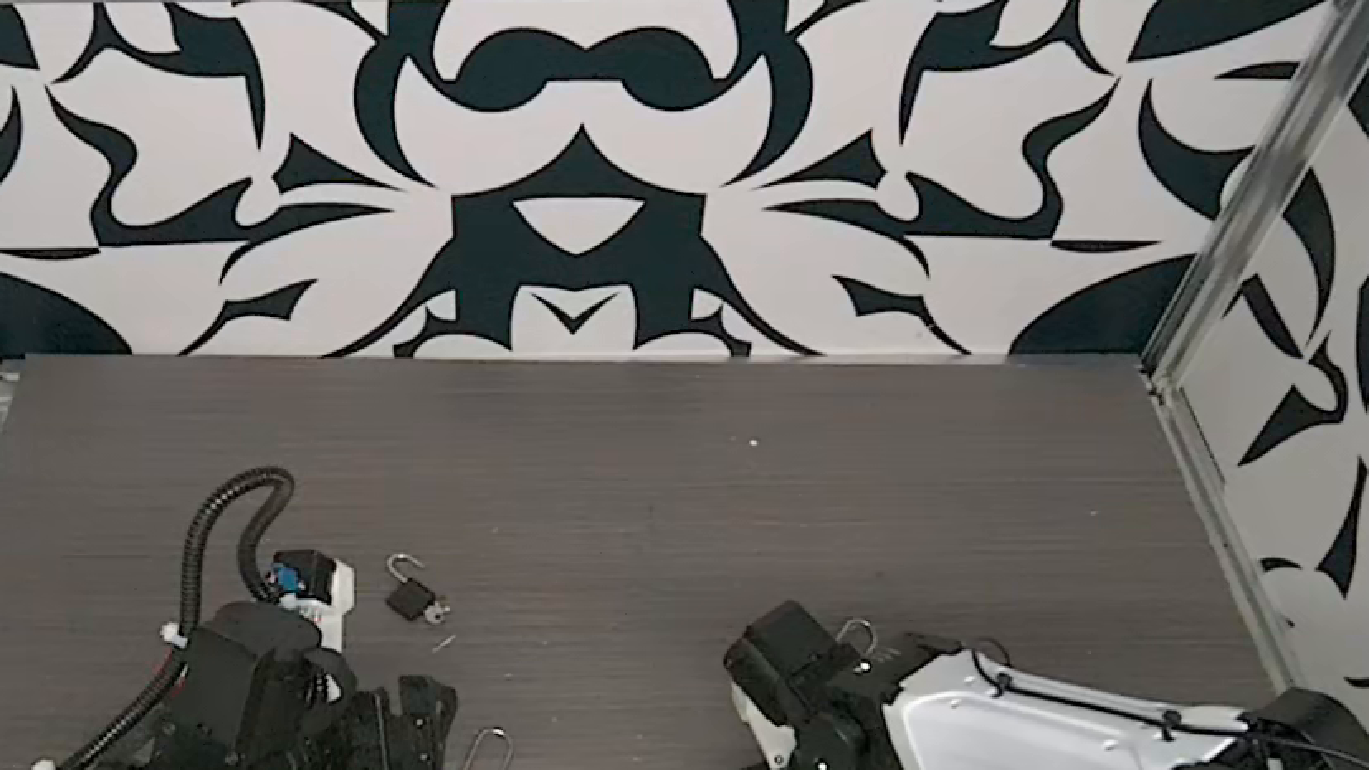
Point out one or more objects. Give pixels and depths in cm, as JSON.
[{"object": "small black padlock", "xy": [410, 597], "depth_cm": 106.6}]
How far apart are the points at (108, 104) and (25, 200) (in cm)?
13.3
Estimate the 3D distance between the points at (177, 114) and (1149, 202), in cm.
88.0
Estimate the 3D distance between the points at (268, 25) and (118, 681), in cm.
61.9
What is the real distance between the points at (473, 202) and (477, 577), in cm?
34.7
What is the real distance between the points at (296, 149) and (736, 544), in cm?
53.4
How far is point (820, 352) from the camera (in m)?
1.291
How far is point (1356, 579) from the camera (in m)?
1.016
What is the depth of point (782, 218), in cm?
117.5
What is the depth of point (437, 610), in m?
1.049
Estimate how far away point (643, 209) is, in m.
1.162
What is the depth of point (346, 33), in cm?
102.5
